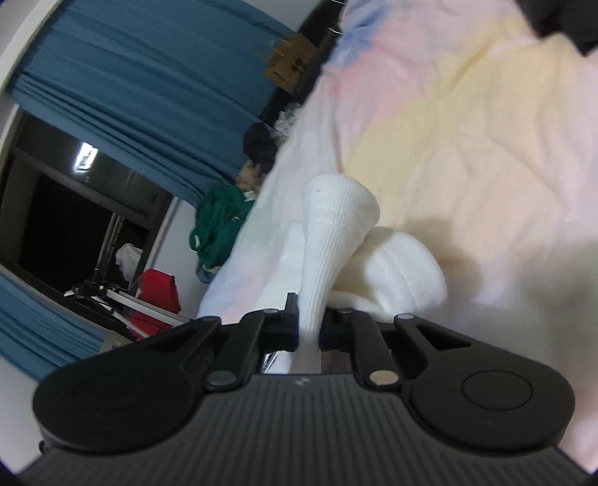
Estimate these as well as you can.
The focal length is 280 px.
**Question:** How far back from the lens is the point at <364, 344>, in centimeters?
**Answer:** 7.1 centimeters.

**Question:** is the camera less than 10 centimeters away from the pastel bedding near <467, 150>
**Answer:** No.

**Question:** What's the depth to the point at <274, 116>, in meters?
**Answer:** 1.329 meters.

